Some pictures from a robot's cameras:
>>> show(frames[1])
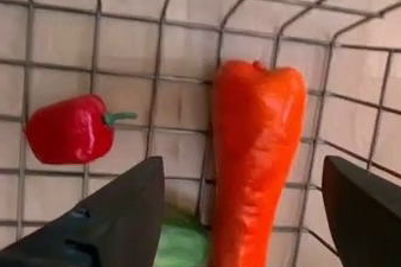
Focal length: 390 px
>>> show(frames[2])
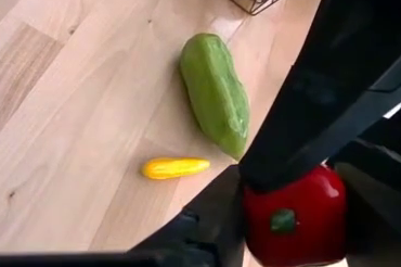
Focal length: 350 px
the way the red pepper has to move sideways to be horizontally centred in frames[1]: right.
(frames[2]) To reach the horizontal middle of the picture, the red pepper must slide left.
